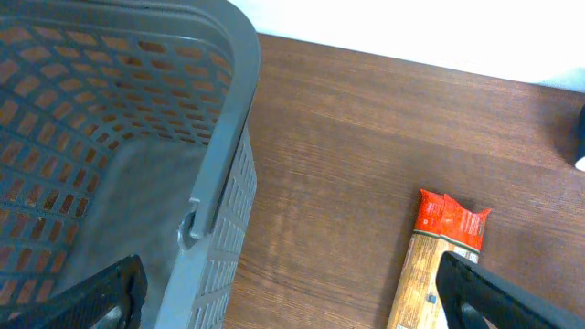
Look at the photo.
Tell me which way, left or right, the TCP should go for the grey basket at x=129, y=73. left
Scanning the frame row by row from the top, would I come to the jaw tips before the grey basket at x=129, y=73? no
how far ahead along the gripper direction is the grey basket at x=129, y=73 0.256 meters
